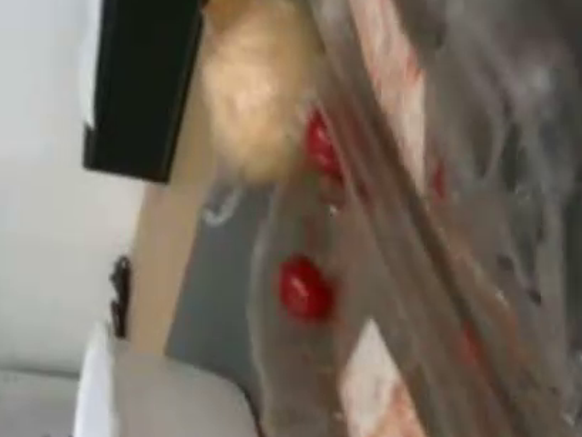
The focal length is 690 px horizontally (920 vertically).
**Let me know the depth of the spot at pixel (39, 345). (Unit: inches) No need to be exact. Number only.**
44

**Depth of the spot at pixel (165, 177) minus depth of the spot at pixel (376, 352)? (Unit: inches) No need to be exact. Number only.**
19

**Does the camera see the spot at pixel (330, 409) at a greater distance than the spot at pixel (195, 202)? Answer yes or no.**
no

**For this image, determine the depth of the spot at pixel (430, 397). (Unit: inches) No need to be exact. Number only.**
10

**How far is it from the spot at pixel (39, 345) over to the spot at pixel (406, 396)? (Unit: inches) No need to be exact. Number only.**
38

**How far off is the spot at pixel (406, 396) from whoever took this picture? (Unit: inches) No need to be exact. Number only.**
10

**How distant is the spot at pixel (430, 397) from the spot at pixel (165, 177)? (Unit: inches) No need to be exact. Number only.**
22

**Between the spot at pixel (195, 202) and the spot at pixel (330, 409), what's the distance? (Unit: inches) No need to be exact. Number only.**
14

